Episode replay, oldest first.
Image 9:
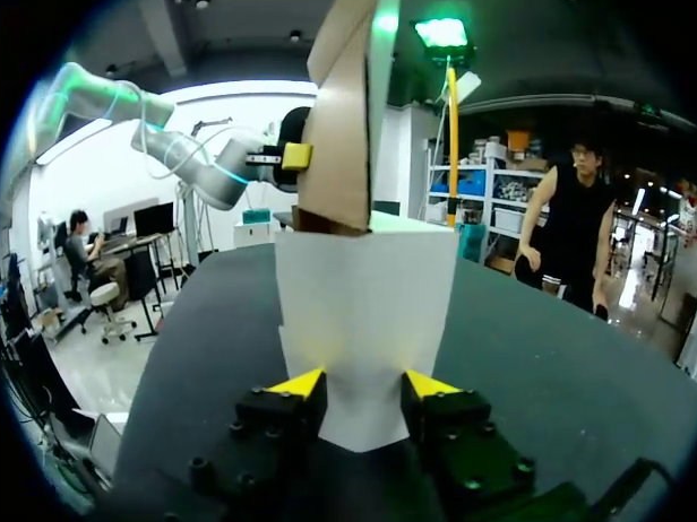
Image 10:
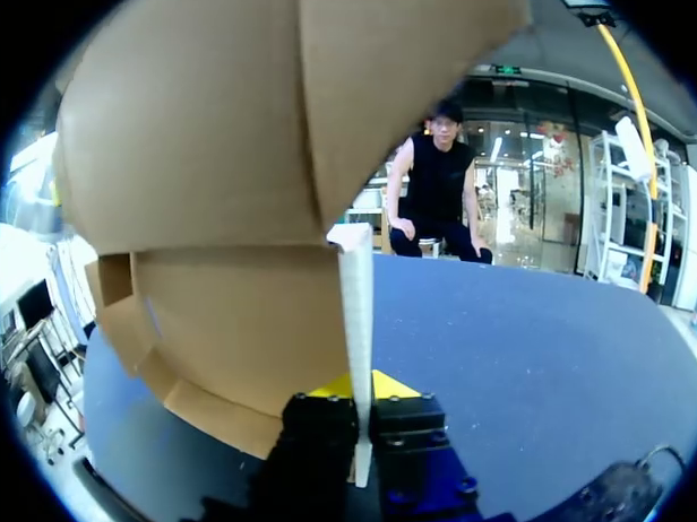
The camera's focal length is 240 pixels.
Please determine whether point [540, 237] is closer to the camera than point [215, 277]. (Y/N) N
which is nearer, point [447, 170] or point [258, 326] Point [258, 326]
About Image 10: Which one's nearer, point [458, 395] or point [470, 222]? Point [458, 395]
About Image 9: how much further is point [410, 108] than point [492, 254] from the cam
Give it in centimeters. 52cm
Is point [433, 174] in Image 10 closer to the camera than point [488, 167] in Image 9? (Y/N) Y
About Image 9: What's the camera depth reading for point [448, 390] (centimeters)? 8cm
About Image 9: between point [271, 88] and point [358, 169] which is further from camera Point [271, 88]
